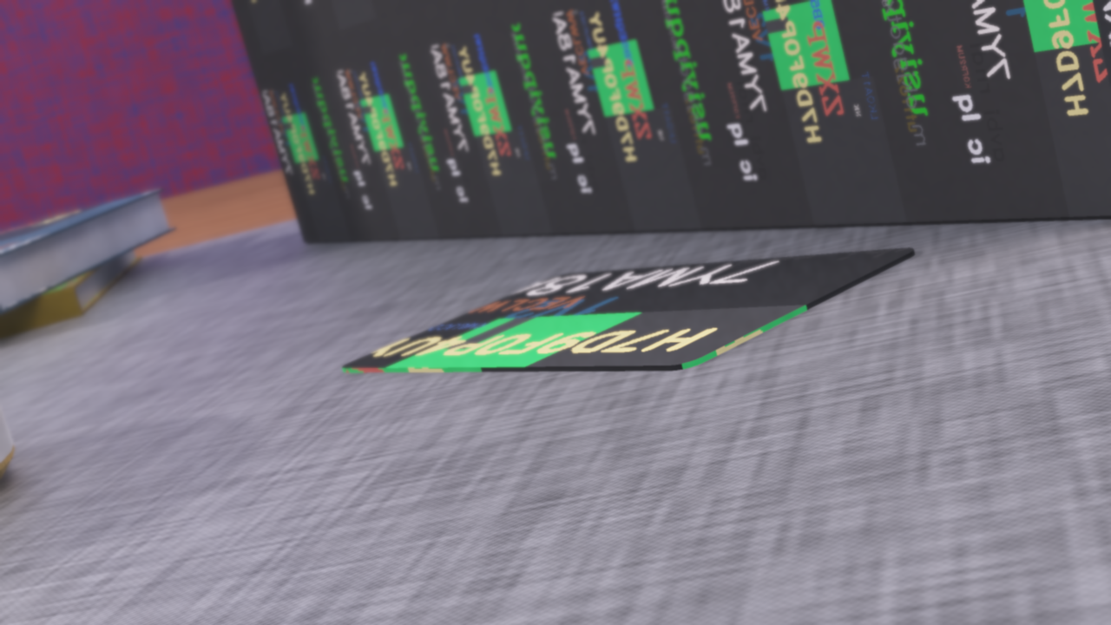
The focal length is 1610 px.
Check whether the distance from the camera to the spot at pixel (386, 53) is below 800 millimeters. Yes or no? Answer: Yes.
Report the depth value at the card @ (631, 316). Answer: Around 253 millimeters.
How much farther away does the spot at pixel (470, 285) sit than the spot at pixel (1080, 8)? Answer: Around 110 millimeters.
Need depth of the spot at pixel (574, 475) from the camera. Answer: Around 180 millimeters.
Measure how far the spot at pixel (1080, 8) and the card @ (631, 316) are from each other. Answer: Around 80 millimeters.
